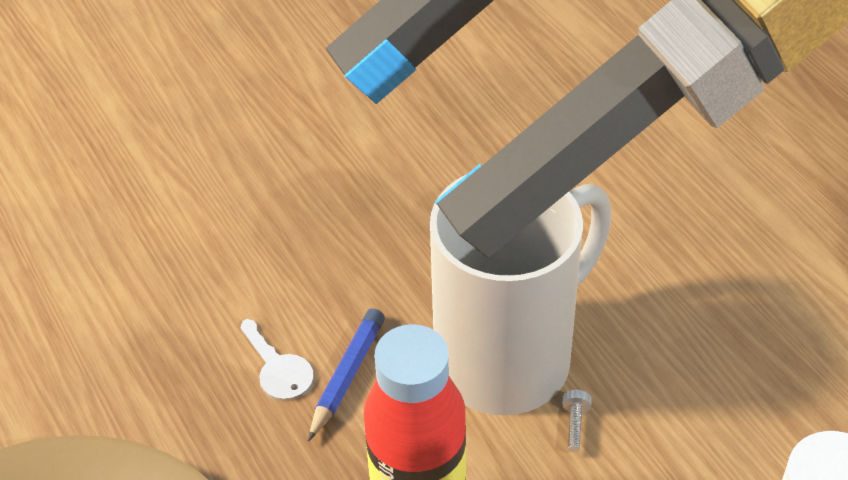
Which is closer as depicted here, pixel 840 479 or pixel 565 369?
pixel 840 479

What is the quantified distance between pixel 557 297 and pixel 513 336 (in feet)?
0.09

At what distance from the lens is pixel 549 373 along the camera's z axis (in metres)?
0.69

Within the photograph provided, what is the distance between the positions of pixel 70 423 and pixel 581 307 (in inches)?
10.77

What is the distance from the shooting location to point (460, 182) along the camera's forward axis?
354mm

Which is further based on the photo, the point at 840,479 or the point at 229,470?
the point at 229,470

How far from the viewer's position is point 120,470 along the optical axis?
2.215ft

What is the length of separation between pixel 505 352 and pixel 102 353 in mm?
221

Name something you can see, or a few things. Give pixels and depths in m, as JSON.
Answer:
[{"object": "mug", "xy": [515, 313], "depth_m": 0.645}, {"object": "pencil", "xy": [346, 369], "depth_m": 0.717}]

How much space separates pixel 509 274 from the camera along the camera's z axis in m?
0.73

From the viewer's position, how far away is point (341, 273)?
2.531 ft

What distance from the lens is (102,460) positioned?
2.224 feet

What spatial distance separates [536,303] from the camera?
0.64 m

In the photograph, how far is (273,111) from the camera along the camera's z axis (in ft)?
2.81

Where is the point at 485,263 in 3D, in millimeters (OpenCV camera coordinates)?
(32, 12, 721)

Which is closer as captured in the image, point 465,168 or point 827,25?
point 827,25

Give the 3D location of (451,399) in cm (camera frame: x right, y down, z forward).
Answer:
(1.1, 6.6, 58.3)

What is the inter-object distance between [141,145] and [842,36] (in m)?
0.44
